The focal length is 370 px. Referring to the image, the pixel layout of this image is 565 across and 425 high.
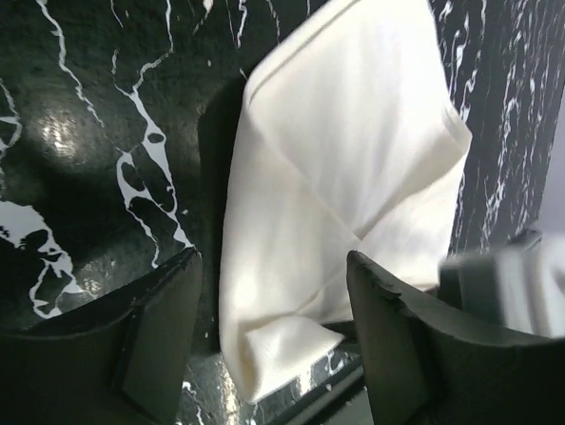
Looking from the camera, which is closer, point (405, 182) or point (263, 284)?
point (263, 284)

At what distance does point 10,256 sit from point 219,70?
117 millimetres

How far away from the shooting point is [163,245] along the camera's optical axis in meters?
0.17

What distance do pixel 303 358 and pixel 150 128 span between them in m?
0.15

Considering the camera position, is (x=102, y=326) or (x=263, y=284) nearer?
(x=102, y=326)

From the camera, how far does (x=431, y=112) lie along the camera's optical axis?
1.046 ft

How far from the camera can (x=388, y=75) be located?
26.6 centimetres

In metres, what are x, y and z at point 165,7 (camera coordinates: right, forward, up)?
(-0.049, 0.153, 0.086)

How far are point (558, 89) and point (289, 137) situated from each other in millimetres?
616

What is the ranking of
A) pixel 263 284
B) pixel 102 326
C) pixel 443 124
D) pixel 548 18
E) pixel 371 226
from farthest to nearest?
pixel 548 18
pixel 443 124
pixel 371 226
pixel 263 284
pixel 102 326

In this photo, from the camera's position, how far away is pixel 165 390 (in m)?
0.10

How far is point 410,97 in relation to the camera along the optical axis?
29.1 cm

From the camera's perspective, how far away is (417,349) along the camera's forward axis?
77 millimetres

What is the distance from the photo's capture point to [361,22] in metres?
0.23

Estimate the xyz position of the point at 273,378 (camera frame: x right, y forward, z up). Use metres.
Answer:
(-0.005, 0.202, -0.091)

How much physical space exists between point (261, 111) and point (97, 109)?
0.266ft

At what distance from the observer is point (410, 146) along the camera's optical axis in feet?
1.01

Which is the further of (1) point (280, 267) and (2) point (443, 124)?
(2) point (443, 124)

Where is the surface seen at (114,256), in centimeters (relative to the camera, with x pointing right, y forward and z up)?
(-7.3, 16.0, -1.9)

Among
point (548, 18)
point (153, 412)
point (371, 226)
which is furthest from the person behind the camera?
point (548, 18)

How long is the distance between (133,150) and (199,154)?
1.25 inches

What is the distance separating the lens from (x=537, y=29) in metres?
0.48

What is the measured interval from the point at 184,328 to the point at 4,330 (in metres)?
0.07
